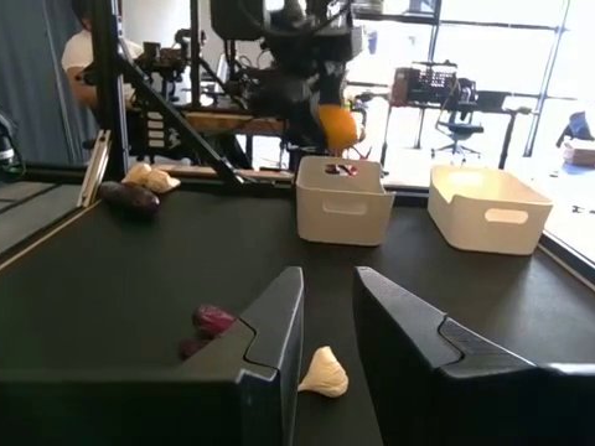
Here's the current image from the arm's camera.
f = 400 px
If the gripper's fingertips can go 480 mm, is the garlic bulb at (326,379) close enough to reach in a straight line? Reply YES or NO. YES
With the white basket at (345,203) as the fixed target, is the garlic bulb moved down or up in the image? up
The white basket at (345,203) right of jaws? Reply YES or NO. YES
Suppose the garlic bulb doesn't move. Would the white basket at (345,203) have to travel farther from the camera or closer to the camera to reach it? closer
